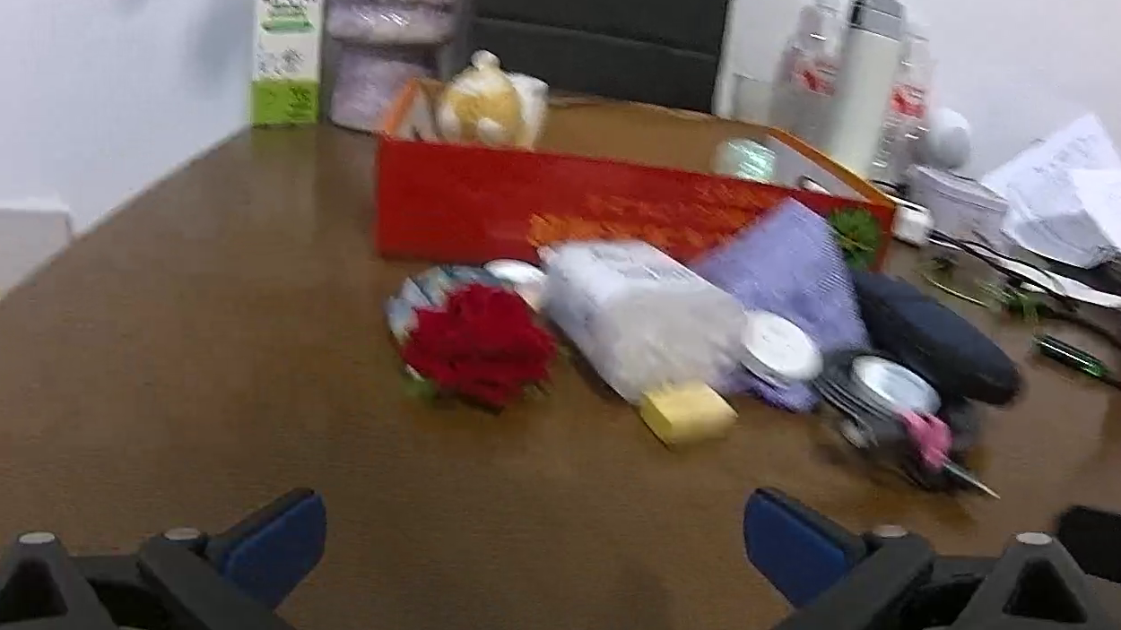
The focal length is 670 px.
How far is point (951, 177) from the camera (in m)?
0.60
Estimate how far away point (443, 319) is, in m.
0.26
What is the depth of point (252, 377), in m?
0.26
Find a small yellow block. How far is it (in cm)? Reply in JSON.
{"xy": [684, 414], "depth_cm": 25.2}
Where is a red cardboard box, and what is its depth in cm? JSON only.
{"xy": [610, 167], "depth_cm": 35.2}
